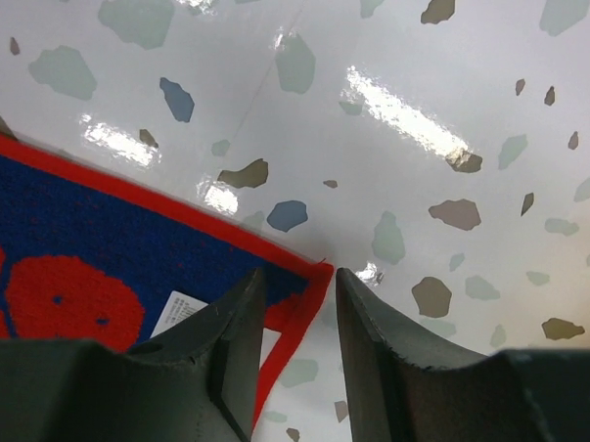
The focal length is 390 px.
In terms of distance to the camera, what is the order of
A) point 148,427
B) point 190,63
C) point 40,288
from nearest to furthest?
1. point 148,427
2. point 190,63
3. point 40,288

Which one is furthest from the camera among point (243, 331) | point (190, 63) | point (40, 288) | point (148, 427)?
point (40, 288)

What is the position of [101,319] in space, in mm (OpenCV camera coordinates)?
(-80, 40, 158)

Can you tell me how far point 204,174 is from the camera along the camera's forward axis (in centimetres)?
14.4

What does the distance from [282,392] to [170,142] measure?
12.3cm

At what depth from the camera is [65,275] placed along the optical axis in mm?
153

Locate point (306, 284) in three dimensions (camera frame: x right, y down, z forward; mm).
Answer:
(5, 26, 157)

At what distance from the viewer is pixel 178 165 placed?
0.143 meters

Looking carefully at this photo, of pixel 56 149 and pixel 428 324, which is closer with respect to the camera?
pixel 56 149

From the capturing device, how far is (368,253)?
154 millimetres

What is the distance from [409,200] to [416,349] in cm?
8.4

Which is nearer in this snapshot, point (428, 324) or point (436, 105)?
point (436, 105)

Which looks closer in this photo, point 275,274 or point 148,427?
point 148,427

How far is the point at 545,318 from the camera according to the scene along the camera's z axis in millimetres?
164

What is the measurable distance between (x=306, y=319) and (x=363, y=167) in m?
0.068

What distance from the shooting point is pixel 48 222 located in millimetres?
147

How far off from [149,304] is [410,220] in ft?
0.361

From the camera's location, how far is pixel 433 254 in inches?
6.06

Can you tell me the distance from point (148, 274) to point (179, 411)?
10.7 cm

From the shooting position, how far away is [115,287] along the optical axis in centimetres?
15.4

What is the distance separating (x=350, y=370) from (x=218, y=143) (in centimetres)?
8.9

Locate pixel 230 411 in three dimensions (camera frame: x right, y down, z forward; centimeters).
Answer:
(-1.3, 3.9, 7.7)

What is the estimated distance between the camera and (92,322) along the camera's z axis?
15.9 cm
